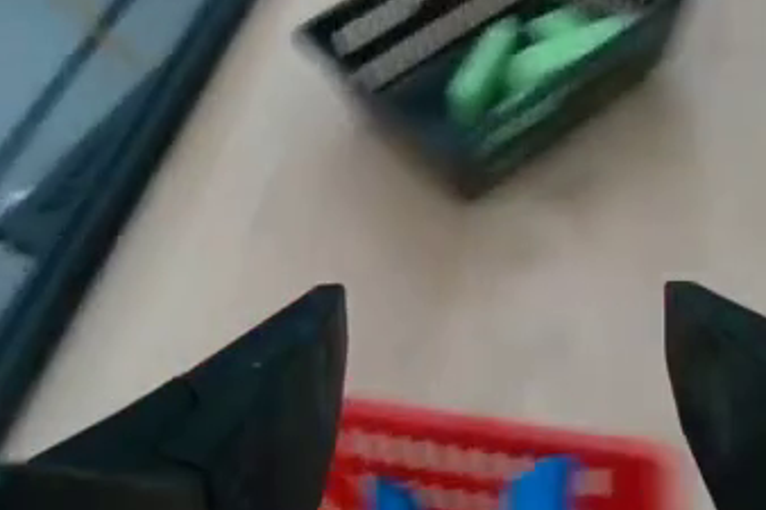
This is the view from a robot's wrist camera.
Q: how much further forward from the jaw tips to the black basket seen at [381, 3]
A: 24.7 cm forward.
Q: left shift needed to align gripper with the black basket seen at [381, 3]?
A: yes
